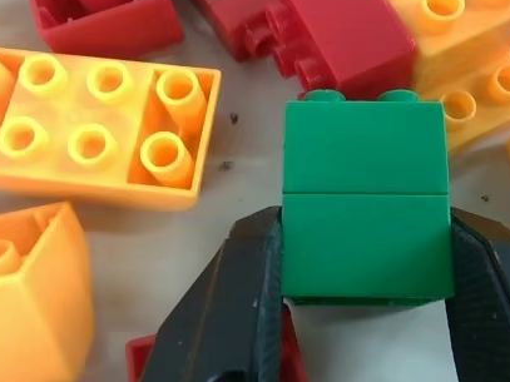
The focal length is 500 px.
length of the green block near (382, 147) (centimeters): 2.9
